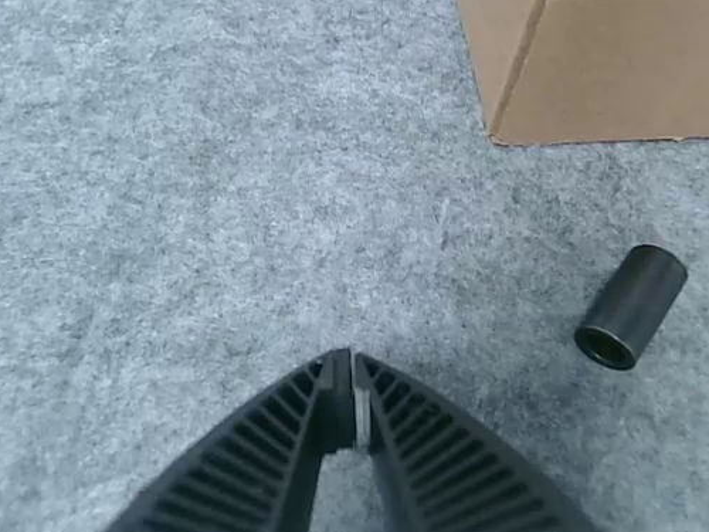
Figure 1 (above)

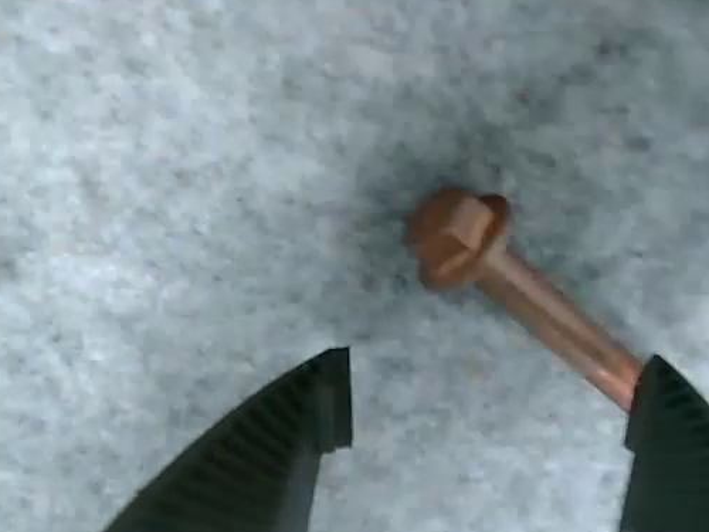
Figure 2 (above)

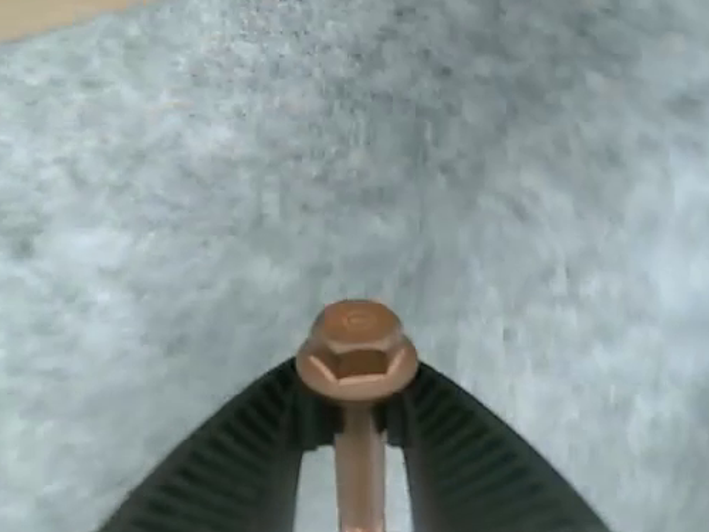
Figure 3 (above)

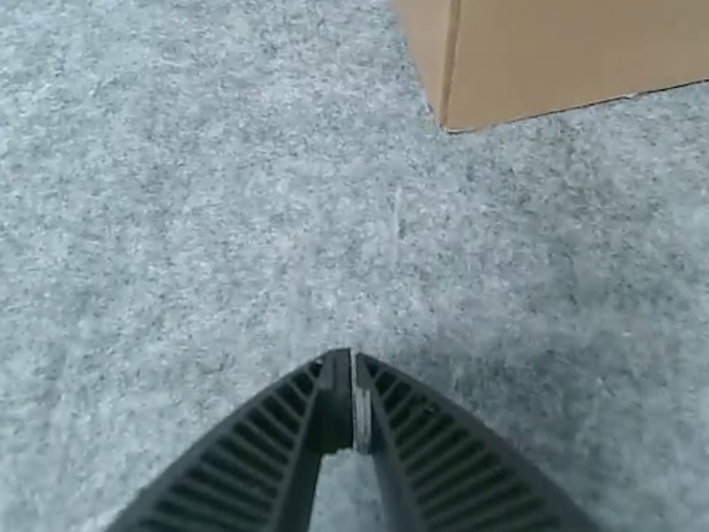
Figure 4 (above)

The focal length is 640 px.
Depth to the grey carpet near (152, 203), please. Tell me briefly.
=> Estimated at 20.4 centimeters.
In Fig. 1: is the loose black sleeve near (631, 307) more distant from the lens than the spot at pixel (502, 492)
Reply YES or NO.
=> YES
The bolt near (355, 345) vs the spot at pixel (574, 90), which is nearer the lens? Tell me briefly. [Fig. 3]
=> The bolt near (355, 345) is nearer the lens.
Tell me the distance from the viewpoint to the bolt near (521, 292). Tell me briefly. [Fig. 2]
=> Approximately 11.6 centimeters.
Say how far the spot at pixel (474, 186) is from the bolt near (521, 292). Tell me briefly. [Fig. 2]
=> Just about 2.2 centimeters.
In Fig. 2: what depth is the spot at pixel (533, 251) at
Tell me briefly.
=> 12.6 centimeters from the camera.
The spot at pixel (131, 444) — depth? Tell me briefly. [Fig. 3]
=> Looks like 19.8 centimeters.
